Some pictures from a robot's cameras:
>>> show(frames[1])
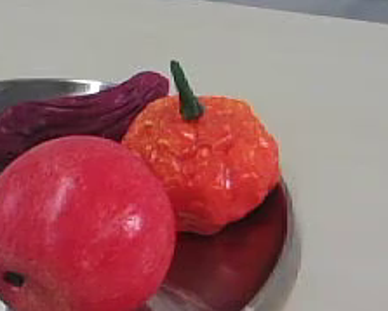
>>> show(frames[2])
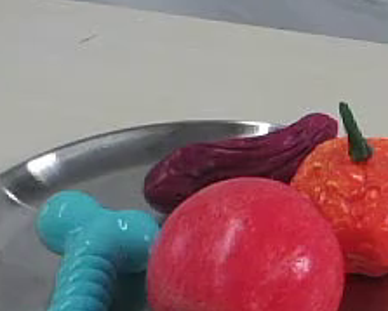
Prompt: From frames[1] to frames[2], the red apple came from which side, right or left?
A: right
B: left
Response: B

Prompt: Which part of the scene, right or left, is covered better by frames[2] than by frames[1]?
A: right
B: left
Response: B

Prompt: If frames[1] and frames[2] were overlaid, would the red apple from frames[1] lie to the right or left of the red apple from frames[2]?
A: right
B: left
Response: B

